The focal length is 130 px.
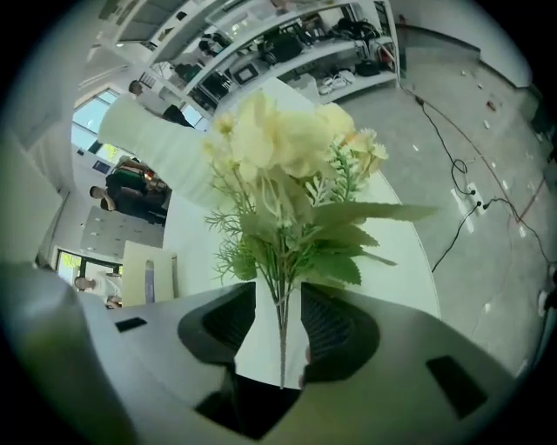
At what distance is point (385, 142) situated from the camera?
79.2cm

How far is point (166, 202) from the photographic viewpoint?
90.13 inches

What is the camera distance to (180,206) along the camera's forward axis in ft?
1.299

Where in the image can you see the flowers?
(291, 173)

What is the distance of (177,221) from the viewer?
37.8 centimetres
